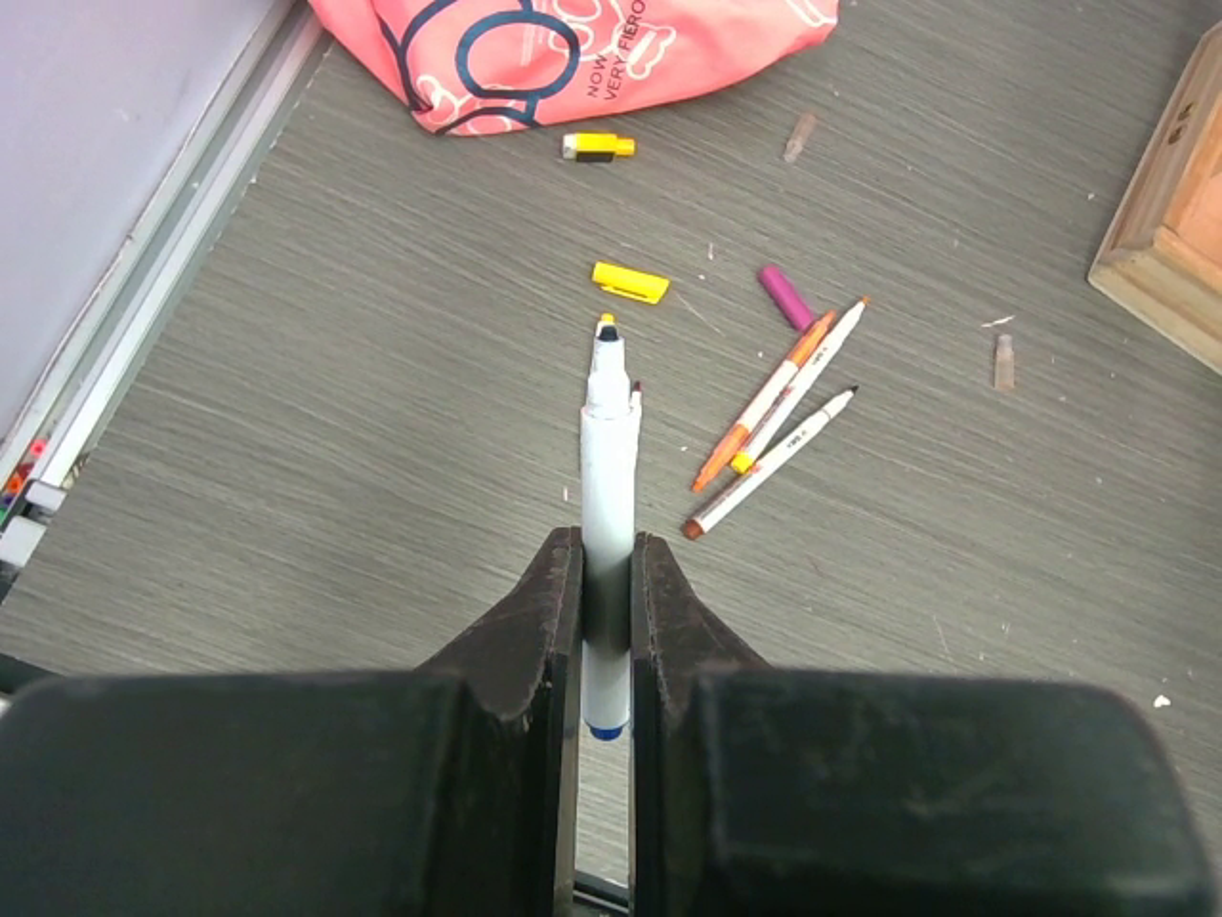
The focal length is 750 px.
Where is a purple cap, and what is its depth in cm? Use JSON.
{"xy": [787, 297], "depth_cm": 42.8}
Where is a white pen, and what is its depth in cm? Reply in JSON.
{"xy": [613, 402], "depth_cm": 12.0}
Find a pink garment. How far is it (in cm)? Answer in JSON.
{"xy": [472, 65], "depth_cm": 37.8}
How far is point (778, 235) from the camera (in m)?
0.444
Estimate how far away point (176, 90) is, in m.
0.410
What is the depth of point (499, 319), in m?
0.405
